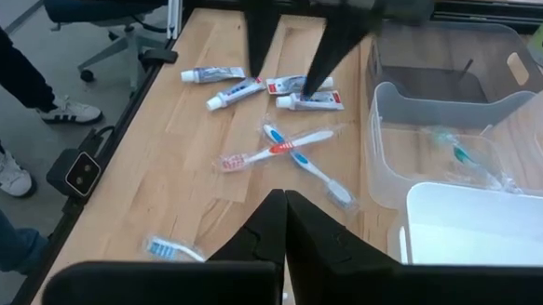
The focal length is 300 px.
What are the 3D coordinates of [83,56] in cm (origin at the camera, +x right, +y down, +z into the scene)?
(-109.5, -56.0, 168.7)

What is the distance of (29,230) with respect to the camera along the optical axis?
38.22 inches

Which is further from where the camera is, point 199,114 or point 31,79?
point 31,79

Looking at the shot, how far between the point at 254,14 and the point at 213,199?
21.0cm

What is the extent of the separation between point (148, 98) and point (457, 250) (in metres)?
0.448

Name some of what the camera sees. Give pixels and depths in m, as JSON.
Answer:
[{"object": "crossed toothbrushes", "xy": [291, 152], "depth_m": 0.387}]

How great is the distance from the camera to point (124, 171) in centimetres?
38.1

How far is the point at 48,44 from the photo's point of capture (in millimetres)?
1759

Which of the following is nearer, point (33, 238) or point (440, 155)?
point (440, 155)

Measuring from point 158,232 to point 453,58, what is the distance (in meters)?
0.506

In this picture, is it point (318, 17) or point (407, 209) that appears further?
point (318, 17)

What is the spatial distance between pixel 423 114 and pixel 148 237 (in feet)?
1.202

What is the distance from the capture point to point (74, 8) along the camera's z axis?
1.162 m

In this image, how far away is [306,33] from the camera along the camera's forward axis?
0.530 metres

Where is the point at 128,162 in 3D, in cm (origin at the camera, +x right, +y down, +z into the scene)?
(-19.0, 1.3, 38.9)

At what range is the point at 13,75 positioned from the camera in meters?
1.181

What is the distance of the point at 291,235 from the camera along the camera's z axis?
0.282 feet

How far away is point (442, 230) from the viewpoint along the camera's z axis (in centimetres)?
33.5
